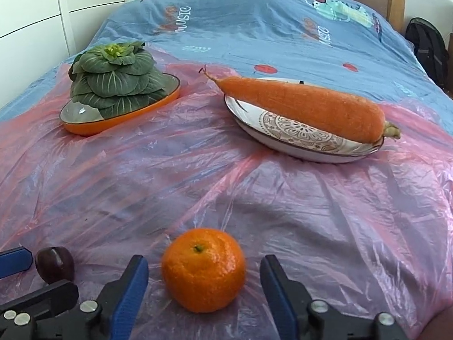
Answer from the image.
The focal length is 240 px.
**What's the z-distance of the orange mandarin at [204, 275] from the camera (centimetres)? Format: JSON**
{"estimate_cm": 10.7}

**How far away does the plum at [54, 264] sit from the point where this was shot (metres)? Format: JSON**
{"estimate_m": 0.123}

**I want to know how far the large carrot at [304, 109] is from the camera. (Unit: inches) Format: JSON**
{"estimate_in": 8.3}

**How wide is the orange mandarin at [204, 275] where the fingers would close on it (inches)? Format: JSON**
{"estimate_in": 1.7}

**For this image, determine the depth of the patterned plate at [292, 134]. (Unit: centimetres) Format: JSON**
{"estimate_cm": 21.9}

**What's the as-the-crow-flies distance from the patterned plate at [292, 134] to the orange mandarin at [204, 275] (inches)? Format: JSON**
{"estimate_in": 6.8}

